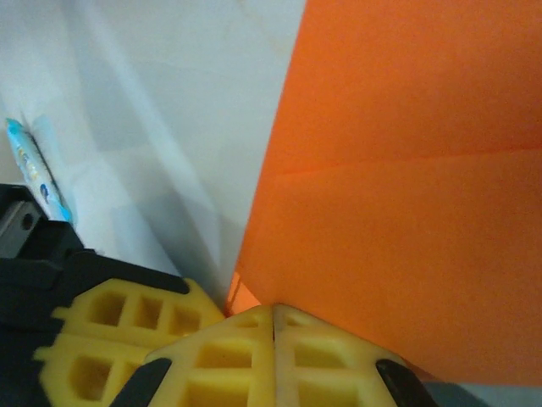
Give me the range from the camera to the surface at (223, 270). ~11.8 centimetres
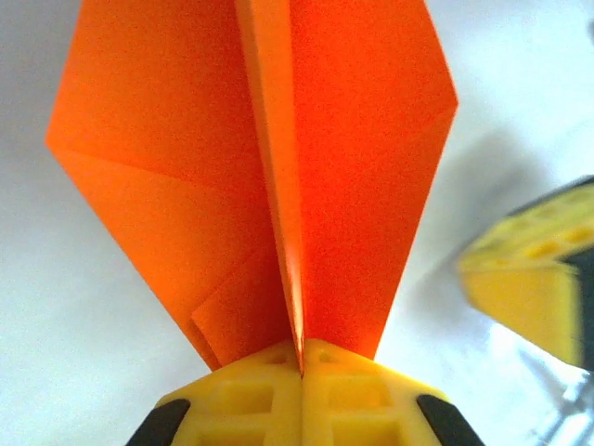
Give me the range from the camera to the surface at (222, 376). ~7.1 centimetres
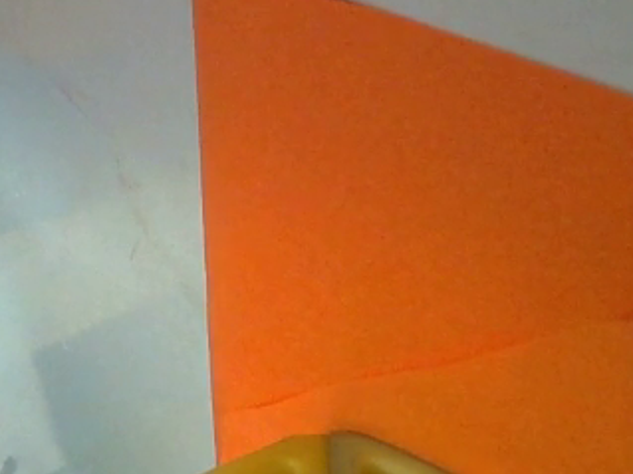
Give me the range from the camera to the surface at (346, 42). ~7.2 centimetres
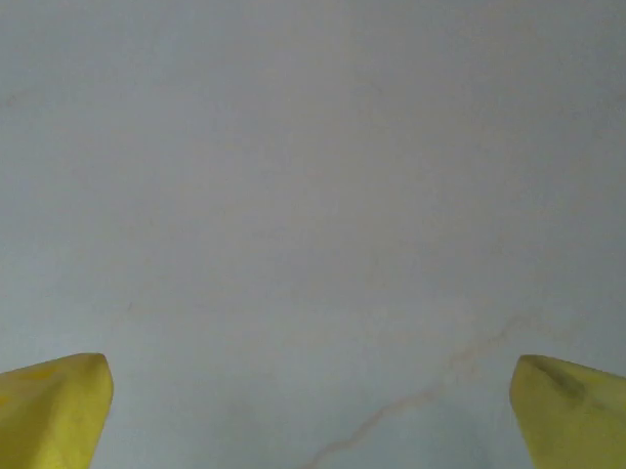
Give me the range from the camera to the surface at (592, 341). ~14.9 centimetres
